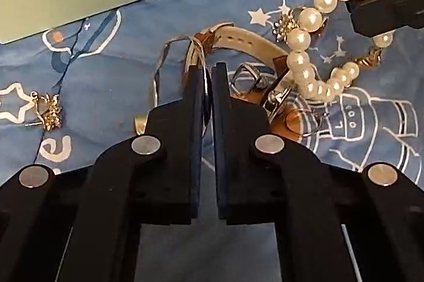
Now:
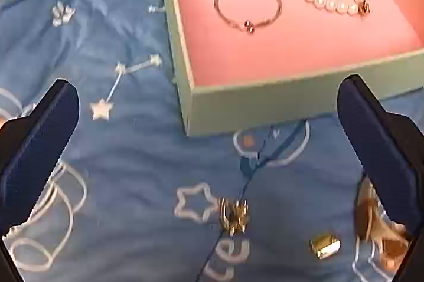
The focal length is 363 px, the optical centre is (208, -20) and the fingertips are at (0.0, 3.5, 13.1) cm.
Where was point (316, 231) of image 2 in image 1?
[140, 116]
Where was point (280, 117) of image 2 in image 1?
[89, 9]
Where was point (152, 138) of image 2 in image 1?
out of view
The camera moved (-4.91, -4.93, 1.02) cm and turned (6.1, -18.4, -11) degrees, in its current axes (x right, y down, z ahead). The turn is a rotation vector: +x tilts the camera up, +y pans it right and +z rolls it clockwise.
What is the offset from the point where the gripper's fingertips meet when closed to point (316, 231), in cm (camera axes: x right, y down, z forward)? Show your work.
Match in image 1: (140, 116)
Lens distortion: too large to triangulate
Depth by eye ≈ 14.7 cm
Right of the camera ≈ 5.5 cm
Down from the camera ≈ 12.8 cm
Offset = (right, down, depth) − fingertips = (5.5, 12.8, 14.7) − (0.0, 3.5, 13.1) = (5.5, 9.3, 1.6) cm
Between the fingers? no
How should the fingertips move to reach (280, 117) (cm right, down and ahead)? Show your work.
Match in image 1: (89, 9)
Lens distortion: too large to triangulate
Depth by eye ≈ 19.1 cm
Right of the camera ≈ 4.0 cm
Down from the camera ≈ 7.7 cm
Offset = (right, down, depth) − fingertips = (4.0, 7.7, 19.1) − (0.0, 3.5, 13.1) = (4.0, 4.2, 6.0) cm
Between the fingers? no
